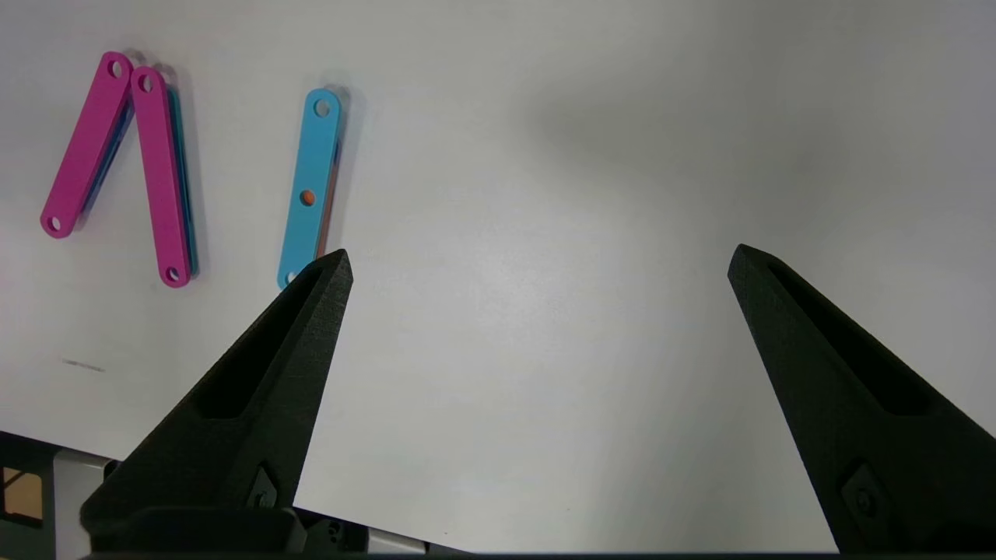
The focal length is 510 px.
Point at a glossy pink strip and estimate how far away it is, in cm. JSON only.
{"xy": [150, 98], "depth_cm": 28.5}
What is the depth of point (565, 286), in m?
0.285
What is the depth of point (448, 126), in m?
0.274
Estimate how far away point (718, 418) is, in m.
0.288
